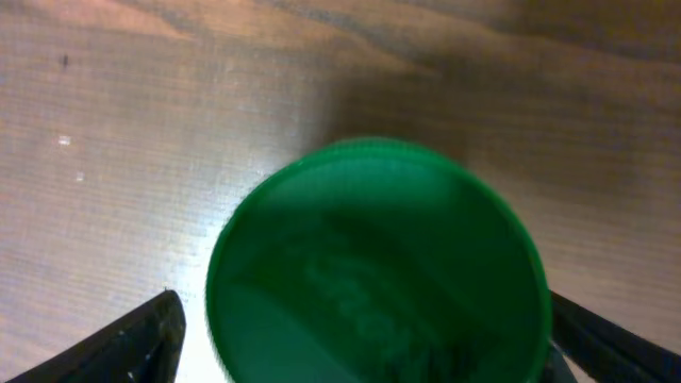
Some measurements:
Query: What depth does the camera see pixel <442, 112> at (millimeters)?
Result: Roughly 138 mm.
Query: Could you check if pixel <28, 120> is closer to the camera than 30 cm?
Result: yes
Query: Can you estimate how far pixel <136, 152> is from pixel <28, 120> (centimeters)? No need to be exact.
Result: My estimate is 5 cm.
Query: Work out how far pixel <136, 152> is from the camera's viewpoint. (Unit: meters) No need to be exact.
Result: It's about 0.15 m away.
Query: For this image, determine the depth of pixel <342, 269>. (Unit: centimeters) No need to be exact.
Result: Around 7 cm.
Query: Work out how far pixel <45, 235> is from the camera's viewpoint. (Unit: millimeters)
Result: It's about 164 mm away.
